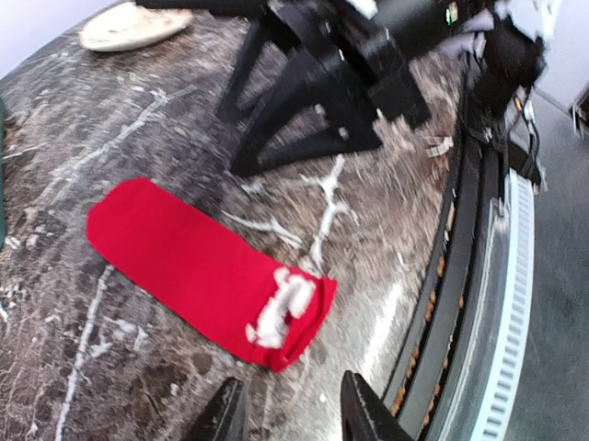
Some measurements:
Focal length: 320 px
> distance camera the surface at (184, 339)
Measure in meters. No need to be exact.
0.21
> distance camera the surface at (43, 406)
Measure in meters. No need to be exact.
0.17
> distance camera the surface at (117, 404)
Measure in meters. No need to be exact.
0.18
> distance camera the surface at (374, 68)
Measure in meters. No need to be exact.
0.11
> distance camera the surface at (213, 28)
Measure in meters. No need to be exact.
0.43
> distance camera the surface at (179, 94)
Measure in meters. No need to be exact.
0.34
